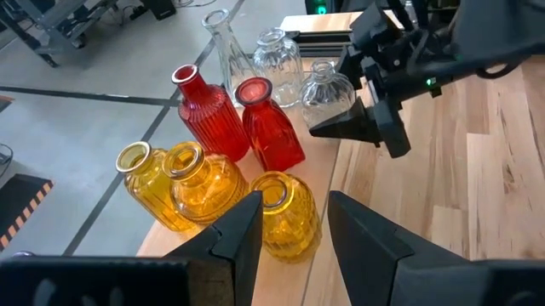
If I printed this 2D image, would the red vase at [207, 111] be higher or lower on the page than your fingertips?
higher
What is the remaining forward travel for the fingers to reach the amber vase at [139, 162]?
13.2 cm
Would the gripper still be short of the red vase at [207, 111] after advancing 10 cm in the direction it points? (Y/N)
Y
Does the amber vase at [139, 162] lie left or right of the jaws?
left
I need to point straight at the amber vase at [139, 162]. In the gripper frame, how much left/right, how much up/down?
left: 13.2 cm, down: 3.5 cm
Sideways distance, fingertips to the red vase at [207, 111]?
left: 8.2 cm
